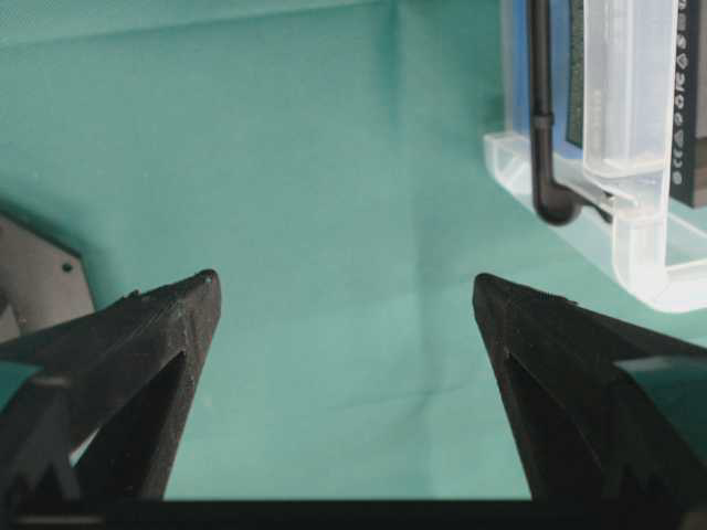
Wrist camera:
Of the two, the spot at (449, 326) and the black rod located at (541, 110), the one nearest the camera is the black rod located at (541, 110).
